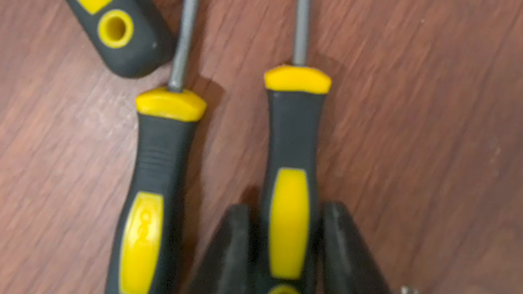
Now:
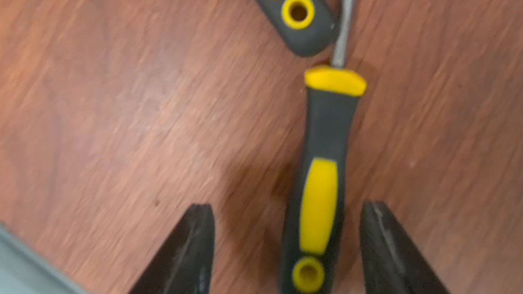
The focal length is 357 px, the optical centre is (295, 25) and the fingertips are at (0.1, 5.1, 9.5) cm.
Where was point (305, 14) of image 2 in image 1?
[123, 31]
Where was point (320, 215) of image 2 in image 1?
[143, 255]
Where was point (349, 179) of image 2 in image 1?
[190, 211]
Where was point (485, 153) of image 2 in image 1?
[340, 179]
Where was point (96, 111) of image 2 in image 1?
out of view
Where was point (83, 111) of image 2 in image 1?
out of view
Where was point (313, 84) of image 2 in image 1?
[142, 108]
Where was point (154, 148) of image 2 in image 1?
out of view
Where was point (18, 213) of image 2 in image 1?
out of view
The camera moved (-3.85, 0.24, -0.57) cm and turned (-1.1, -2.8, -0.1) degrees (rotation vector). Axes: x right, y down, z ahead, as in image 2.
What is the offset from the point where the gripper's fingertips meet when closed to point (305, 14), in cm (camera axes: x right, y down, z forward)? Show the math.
Match in image 1: (123, 31)
Lens distortion: small
Without the rotation = (123, 31) rotated by (1.1, 2.8, 0.1) degrees = (144, 24)
Disparity in x = 144 - 305 = -161 px
Pixels from centre = 144 - 295 = -151 px
Depth = (focal length * move right - pixels from centre * move ahead) / disparity = (357 * (-3.85) - (-151) * (-0.57)) / (-161) = (-1374.45 - 86.07) / (-161) = -1460.52 / (-161) = 9.1 cm
Right of the camera = (x - centre x) * depth / focal length = (305 - 295) * 9.1 / 357 = 0.3 cm
Down from the camera = (y - centre y) * depth / focal length = (14 - 25) * 9.1 / 357 = -0.3 cm
From the fingertips = (right, down, depth) - fingertips = (0.3, -0.3, 9.1) - (0.1, 5.1, 9.5) = (0.2, -5.4, -0.4) cm
Between the fingers? no
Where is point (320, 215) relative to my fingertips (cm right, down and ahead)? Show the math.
Match in image 1: (143, 255)
Lens distortion: small
Without the rotation = (143, 255) rotated by (1.1, 2.8, 0.1) degrees = (164, 241)
Disparity in x = 164 - 320 = -156 px
Pixels from centre = 164 - 295 = -131 px
Depth = (focal length * move right - pixels from centre * move ahead) / disparity = (357 * (-3.85) - (-131) * (-0.57)) / (-156) = (-1374.45 - 74.67) / (-156) = -1449.12 / (-156) = 9.3 cm
Right of the camera ~ 0.7 cm
Down from the camera ~ 4.6 cm
From the fingertips = (right, down, depth) - fingertips = (0.7, 4.6, 9.3) - (0.1, 5.1, 9.5) = (0.6, -0.5, -0.2) cm
Between the fingers? yes
